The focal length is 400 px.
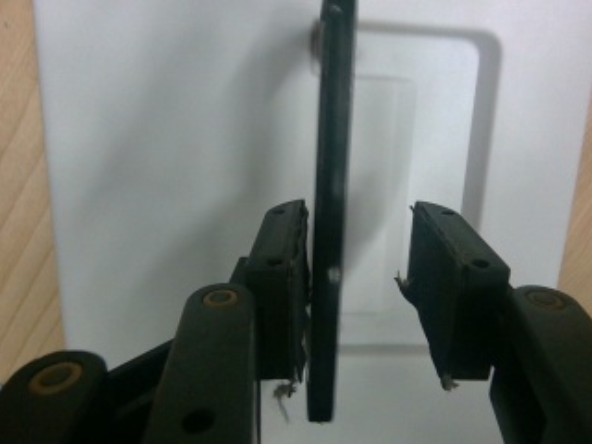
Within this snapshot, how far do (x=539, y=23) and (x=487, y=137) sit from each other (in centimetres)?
4.3

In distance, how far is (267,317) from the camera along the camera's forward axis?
77 millimetres

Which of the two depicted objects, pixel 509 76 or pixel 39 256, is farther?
pixel 39 256

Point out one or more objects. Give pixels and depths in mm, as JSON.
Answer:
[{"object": "white lid", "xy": [161, 167], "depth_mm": 153}]

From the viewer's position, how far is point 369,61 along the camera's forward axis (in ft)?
0.44

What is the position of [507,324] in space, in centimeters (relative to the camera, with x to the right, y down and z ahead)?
(3.8, 1.8, 6.9)

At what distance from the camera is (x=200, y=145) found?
15.1 cm

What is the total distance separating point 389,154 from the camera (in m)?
0.14

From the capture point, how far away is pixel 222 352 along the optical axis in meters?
0.06

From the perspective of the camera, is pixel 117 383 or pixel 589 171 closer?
pixel 117 383

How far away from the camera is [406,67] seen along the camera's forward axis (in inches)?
5.36

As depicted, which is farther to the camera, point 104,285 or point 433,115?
point 104,285

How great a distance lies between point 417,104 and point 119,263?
0.13 metres

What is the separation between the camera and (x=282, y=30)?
0.14 m

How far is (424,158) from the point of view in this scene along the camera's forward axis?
142 mm

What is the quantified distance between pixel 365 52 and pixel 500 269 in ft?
0.30

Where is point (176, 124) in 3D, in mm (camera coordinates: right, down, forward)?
(-43, -36, 150)

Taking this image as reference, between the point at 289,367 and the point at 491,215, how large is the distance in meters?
0.10
